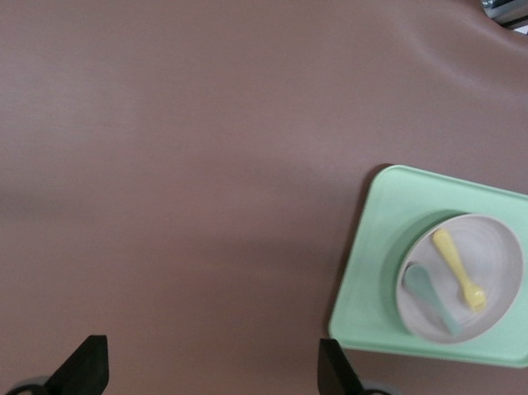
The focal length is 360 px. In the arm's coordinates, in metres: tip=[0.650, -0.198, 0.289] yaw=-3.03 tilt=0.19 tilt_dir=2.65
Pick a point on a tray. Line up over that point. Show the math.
Tray: pixel (410, 201)
Spot straight below the gripper: (190, 229)
Gap right in the image ≈ 0.300 m
Gap up in the image ≈ 0.024 m
Image right, in the arm's axes = (cos(yaw), sin(yaw)) = (cos(-3.03), sin(-3.03)) = (-0.994, -0.111)
Image up, in the arm's axes = (-sin(yaw), cos(yaw)) = (0.111, -0.994)
Move = gap right × image right + gap up × image up = 0.300 × (-0.994, -0.111) + 0.024 × (0.111, -0.994) = (-0.296, -0.057) m
New position = tip + move = (0.650, -0.198) + (-0.296, -0.057) = (0.354, -0.255) m
Distance to move = √((-0.296)² + (-0.057)²) = 0.301 m
Lined up to begin with (within 0.02 m)? 0.301 ≥ 0.02, so no
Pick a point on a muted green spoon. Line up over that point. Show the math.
Muted green spoon: pixel (416, 277)
Spot straight below the gripper: (190, 229)
Gap right in the image ≈ 0.314 m
Gap up in the image ≈ -0.086 m
Image right, in the arm's axes = (cos(yaw), sin(yaw)) = (cos(-3.03), sin(-3.03)) = (-0.994, -0.111)
Image up, in the arm's axes = (-sin(yaw), cos(yaw)) = (0.111, -0.994)
Move = gap right × image right + gap up × image up = 0.314 × (-0.994, -0.111) + (-0.086) × (0.111, -0.994) = (-0.322, 0.051) m
New position = tip + move = (0.650, -0.198) + (-0.322, 0.051) = (0.328, -0.147) m
Distance to move = √((-0.322)² + 0.051²) = 0.326 m
Lined up to begin with (within 0.02 m)? 0.326 ≥ 0.02, so no
